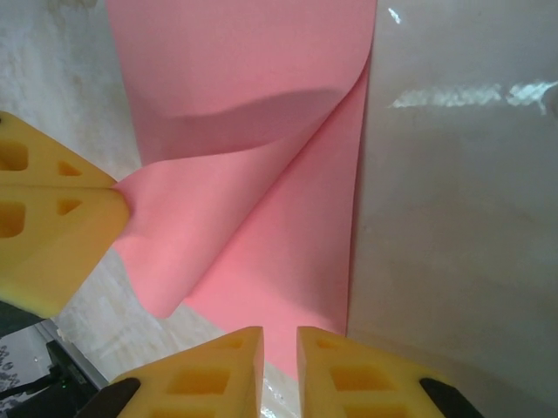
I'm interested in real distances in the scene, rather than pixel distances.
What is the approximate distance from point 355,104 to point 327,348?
54 mm

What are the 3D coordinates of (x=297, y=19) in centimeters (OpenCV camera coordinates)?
(0.4, -4.4, 7.8)

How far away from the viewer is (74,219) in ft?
0.288

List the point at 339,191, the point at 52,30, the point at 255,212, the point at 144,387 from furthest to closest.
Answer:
the point at 52,30
the point at 255,212
the point at 339,191
the point at 144,387

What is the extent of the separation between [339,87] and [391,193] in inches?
1.03

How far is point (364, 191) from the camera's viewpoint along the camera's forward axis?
0.079 metres

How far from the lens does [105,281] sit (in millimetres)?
223

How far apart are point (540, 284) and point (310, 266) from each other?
0.052 m

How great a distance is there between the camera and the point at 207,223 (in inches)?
4.09

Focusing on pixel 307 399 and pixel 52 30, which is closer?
pixel 307 399

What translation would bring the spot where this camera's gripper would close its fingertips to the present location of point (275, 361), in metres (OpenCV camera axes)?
(-0.002, 0.017, 0.027)

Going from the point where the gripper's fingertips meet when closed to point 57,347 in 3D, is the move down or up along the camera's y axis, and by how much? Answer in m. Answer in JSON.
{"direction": "down", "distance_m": 0.110}

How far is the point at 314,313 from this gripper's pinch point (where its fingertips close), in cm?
1.3

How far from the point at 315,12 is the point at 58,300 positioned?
0.096 metres

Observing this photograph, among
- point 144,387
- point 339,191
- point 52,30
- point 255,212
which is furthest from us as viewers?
point 52,30

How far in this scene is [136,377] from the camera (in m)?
0.064

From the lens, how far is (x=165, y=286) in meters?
0.122

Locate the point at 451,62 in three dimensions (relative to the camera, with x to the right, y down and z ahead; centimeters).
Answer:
(3.0, -2.7, 6.0)

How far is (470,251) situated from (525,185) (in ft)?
0.052

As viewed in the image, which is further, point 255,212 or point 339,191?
point 255,212

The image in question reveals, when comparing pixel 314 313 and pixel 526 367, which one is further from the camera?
pixel 314 313

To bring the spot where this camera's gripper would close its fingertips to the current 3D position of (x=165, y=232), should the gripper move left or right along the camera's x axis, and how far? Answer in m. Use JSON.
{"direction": "left", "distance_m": 0.037}

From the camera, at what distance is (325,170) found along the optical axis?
8.4 cm

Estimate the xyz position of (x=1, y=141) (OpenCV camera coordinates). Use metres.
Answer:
(-0.070, -0.018, 0.086)

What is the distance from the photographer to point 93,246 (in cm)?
9.6

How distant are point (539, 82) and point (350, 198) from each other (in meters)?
0.041

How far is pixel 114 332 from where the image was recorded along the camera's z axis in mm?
241
